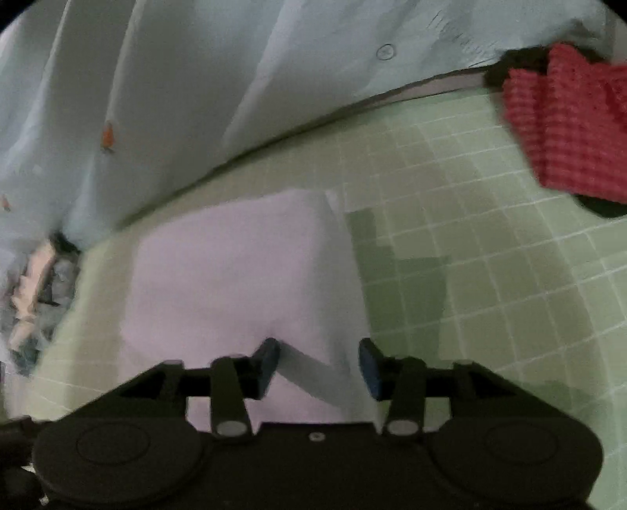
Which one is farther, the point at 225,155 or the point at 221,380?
the point at 225,155

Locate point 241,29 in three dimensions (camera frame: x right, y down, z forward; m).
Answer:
(-0.094, -0.294, 0.262)

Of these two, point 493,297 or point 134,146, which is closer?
point 493,297

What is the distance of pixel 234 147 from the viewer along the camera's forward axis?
42.5 centimetres

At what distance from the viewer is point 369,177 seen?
1.079 ft

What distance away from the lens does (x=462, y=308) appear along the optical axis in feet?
0.68

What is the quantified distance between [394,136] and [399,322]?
0.840 ft

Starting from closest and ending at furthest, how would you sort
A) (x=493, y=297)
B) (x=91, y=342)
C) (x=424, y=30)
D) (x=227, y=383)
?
(x=227, y=383) < (x=493, y=297) < (x=424, y=30) < (x=91, y=342)

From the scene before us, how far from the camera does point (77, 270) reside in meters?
0.60

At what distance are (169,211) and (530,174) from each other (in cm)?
55.5

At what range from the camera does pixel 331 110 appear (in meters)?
0.40

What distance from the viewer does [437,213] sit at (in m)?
0.26

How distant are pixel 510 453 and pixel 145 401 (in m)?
0.08

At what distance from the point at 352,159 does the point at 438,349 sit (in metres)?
0.26

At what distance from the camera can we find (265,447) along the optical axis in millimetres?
48

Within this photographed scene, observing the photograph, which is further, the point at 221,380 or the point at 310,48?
the point at 310,48

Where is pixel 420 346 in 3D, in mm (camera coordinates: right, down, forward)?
(76, 58, 205)

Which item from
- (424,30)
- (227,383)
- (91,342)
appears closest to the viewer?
(227,383)

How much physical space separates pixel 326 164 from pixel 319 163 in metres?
0.01

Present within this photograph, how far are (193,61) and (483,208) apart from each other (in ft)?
1.24

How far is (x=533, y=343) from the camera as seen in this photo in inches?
6.59

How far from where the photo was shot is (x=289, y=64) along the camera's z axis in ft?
1.05

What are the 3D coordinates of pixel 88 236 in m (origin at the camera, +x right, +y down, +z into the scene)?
(-0.553, -0.077, 0.542)
